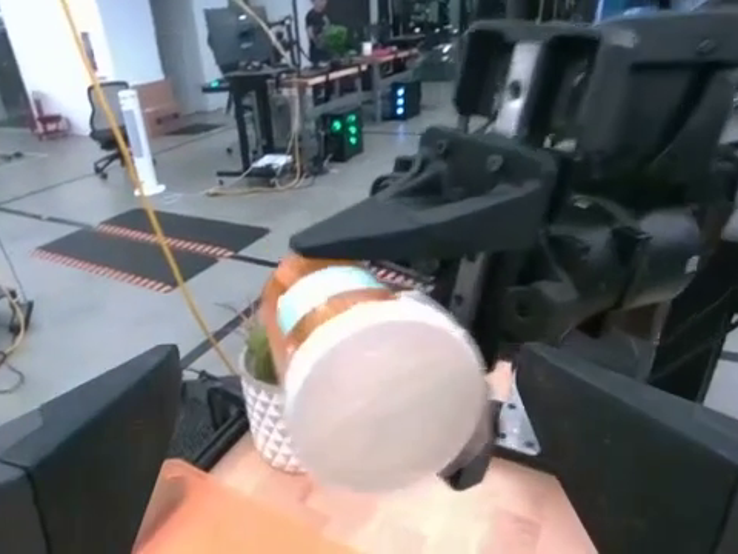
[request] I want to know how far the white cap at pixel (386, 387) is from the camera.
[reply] The white cap at pixel (386, 387) sits about 104 mm away.
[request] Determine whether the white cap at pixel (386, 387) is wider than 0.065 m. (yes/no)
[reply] no
